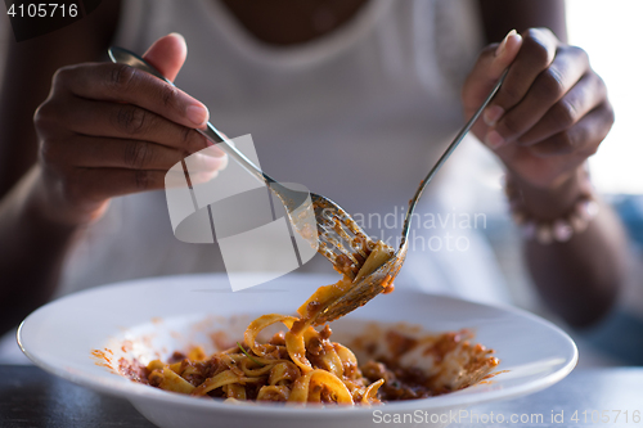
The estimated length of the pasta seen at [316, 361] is 206mm.
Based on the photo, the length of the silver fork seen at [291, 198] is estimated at 180mm.
